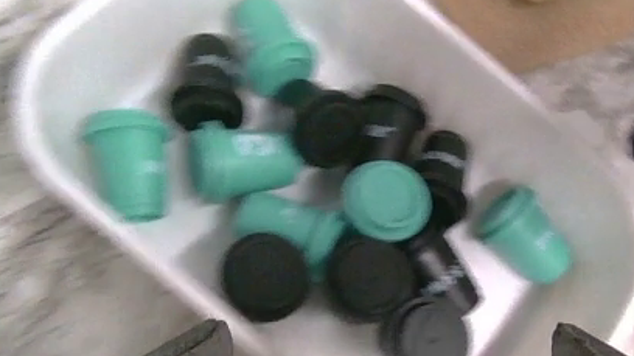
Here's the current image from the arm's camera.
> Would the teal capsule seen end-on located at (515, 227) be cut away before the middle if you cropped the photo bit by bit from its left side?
no
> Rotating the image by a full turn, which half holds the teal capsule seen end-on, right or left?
right
